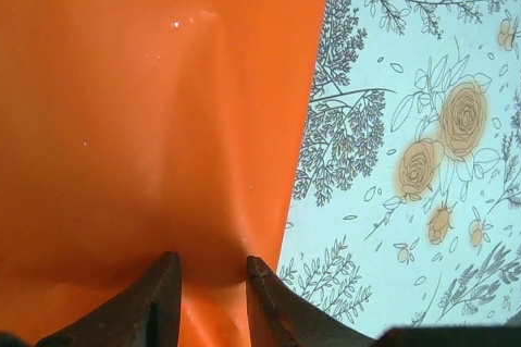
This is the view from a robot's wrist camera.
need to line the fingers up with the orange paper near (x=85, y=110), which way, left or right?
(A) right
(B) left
B
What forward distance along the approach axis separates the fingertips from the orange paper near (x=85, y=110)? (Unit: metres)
0.019 metres.
